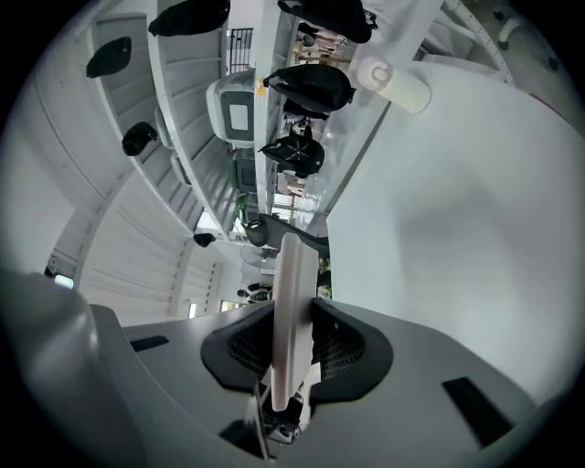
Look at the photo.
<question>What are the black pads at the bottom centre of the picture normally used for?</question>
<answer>Gripping and holding objects</answer>
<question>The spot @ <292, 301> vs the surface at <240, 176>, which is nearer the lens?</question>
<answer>The spot @ <292, 301>.</answer>
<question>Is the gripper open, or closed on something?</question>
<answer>Closed on an object</answer>
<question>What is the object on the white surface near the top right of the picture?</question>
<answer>It is a white cylindrical object that looks like a bottle or a roll.</answer>
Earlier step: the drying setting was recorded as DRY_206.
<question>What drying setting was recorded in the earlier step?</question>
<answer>The recorded drying setting was DRY_206.</answer>
